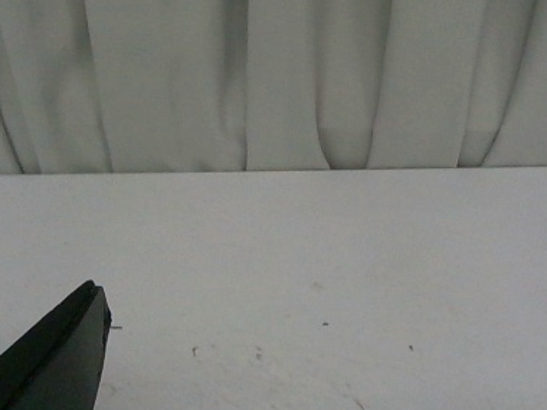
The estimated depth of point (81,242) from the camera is 53 centimetres.
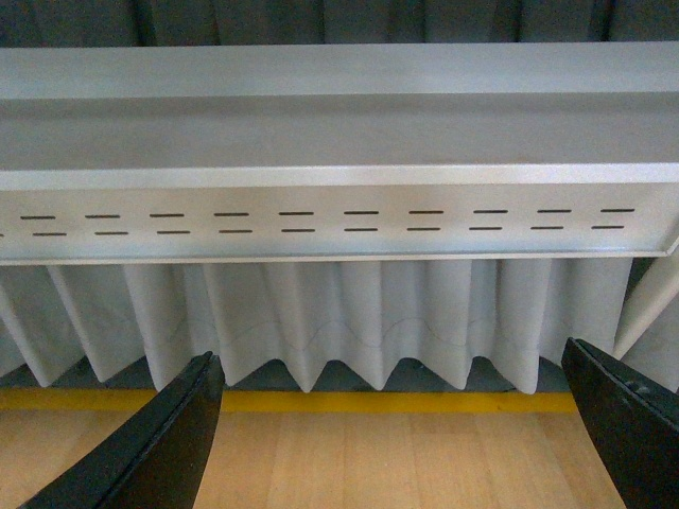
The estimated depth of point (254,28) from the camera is 58 centimetres.
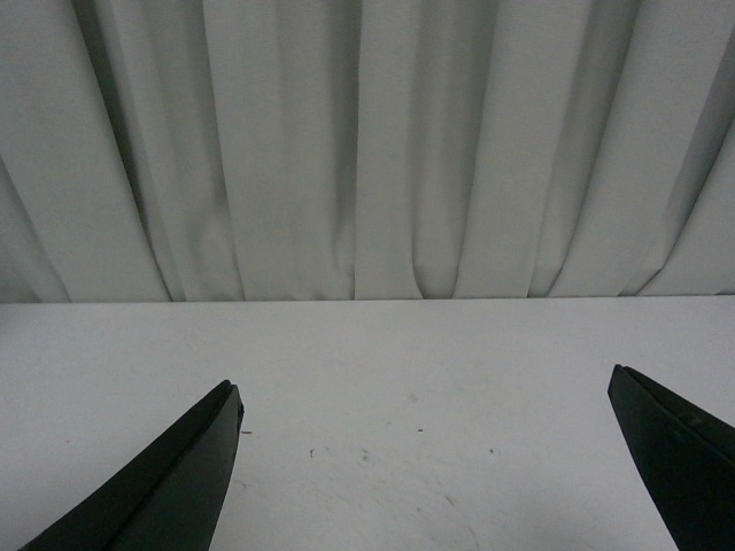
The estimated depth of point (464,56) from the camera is 44 centimetres.
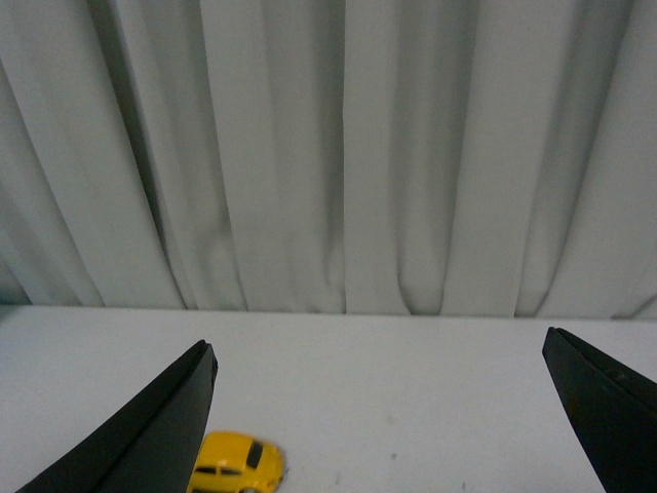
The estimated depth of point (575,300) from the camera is 53 centimetres.
